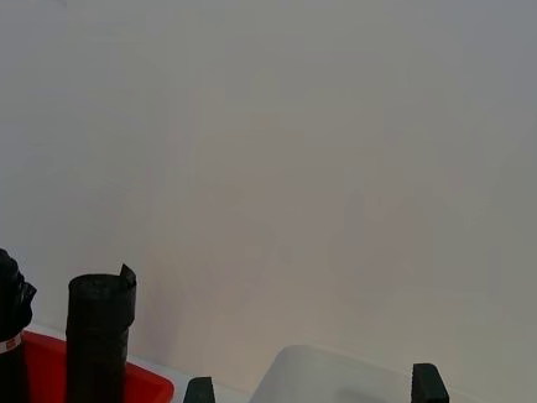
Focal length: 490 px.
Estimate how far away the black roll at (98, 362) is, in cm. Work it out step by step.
True size ~ 4.3 cm
Opposite edges: (67, 360), (125, 364)
Apparent size = sqrt((125 - 67)**2 + (364 - 360)**2) = 58 px
Distance = focal length * true size / apparent size = 490 * 4.3 / 58 = 36.3 cm
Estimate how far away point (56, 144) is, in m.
0.468
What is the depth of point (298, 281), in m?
0.460
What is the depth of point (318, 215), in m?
0.433
